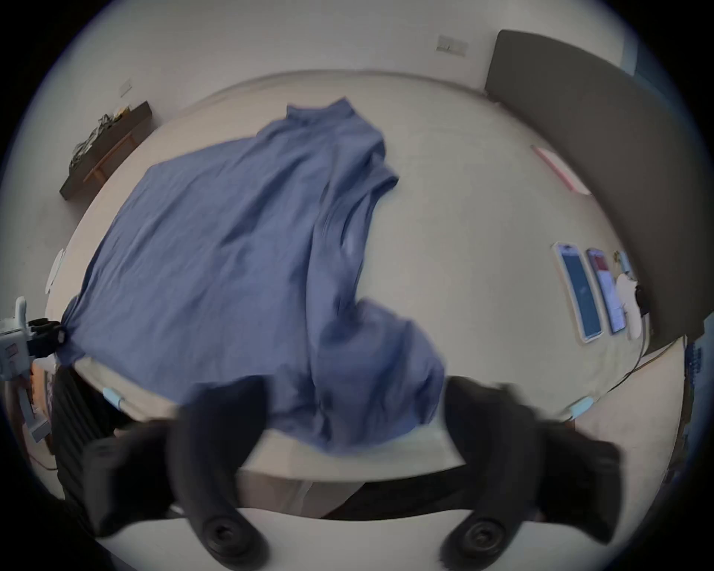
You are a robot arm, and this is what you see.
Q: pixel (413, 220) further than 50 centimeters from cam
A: no
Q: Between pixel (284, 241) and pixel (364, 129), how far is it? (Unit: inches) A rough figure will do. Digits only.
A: 10
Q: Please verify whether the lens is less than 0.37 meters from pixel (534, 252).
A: yes
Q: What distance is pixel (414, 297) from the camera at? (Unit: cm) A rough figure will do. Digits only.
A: 20
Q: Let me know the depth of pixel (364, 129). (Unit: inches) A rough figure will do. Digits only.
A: 12
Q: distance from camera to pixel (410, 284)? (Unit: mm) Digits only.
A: 204
